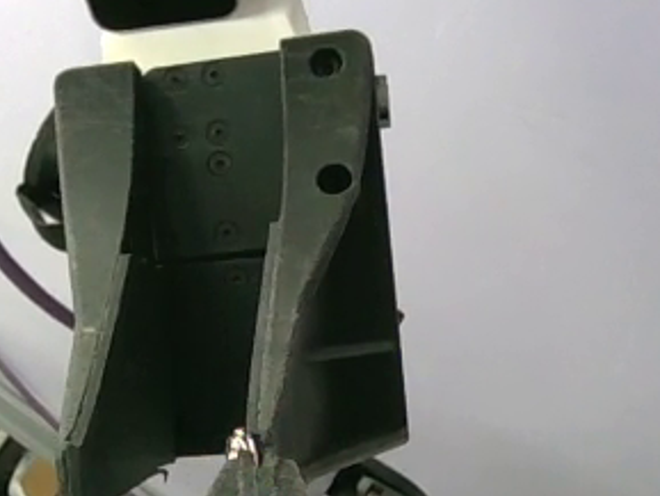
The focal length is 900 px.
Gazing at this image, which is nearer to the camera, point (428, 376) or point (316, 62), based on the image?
point (316, 62)

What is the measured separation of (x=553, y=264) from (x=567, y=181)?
0.221 feet

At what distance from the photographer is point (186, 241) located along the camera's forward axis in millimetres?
232

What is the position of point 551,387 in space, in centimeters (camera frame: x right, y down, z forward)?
(19.0, 12.0, 76.9)

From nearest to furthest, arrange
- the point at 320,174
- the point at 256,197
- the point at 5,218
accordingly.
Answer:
the point at 320,174 → the point at 256,197 → the point at 5,218

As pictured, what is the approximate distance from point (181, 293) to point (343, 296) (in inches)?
1.69

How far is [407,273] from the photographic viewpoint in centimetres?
76.4

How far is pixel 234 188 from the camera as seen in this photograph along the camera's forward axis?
0.232 meters

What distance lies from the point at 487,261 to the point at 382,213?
1.776ft

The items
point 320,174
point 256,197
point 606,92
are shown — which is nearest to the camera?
point 320,174

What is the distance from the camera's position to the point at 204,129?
0.771 ft

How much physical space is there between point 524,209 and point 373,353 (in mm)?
548

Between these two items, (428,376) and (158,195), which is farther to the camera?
(428,376)

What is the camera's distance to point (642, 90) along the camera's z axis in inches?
28.29

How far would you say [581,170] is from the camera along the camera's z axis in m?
0.734

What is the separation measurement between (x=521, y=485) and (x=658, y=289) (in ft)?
0.682

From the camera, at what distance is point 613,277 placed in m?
0.746

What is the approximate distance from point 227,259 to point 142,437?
58 millimetres

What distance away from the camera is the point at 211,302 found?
22.9cm

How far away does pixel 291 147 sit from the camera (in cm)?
21.0

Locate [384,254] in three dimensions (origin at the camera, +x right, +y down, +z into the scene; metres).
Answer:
(0.013, 0.002, 0.224)

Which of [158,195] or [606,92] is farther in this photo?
[606,92]

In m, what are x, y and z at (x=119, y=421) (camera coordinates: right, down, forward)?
(-0.042, 0.035, 0.175)
